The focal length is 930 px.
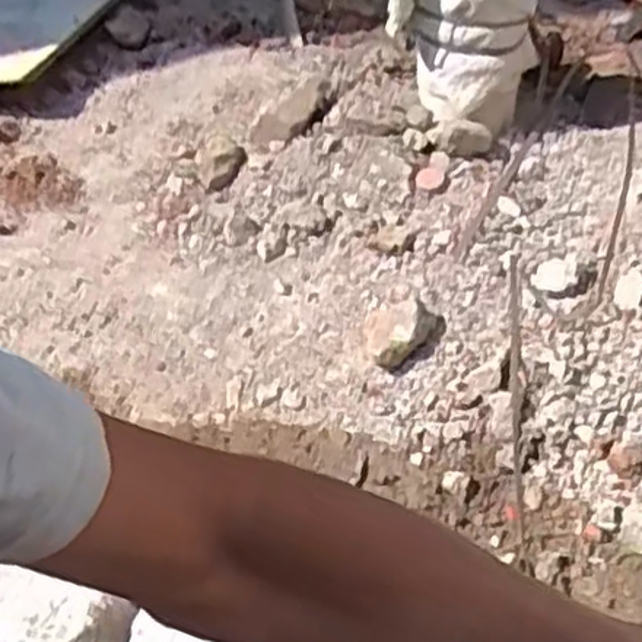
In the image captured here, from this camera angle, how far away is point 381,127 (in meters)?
1.058

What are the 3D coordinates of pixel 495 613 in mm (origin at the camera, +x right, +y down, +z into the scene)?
(71, 119, 364)

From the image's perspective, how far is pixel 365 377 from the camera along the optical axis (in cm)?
90.3

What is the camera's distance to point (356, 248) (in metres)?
0.994

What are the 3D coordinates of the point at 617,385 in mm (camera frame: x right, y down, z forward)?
(268, 61, 842)

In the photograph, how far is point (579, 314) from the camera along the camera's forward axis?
883 mm

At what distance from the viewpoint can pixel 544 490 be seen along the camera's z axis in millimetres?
805

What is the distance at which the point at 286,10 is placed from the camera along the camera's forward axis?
1.389m

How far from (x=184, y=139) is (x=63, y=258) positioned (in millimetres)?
218

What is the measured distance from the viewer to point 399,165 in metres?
1.041

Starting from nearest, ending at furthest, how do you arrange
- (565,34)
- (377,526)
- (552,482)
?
(377,526), (552,482), (565,34)

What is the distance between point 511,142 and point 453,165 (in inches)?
3.98

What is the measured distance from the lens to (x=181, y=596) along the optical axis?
12.64 inches

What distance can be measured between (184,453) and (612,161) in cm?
84.4

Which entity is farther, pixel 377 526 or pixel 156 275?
pixel 156 275

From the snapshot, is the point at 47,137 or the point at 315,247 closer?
the point at 315,247

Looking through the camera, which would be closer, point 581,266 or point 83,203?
point 581,266

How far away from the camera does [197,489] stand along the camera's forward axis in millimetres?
321

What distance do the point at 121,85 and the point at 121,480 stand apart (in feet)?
3.505

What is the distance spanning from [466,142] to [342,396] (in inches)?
13.01

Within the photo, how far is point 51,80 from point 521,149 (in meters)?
0.622

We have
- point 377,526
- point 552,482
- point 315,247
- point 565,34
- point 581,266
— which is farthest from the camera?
point 565,34

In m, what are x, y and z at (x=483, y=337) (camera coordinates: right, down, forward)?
(0.153, 0.019, 0.888)
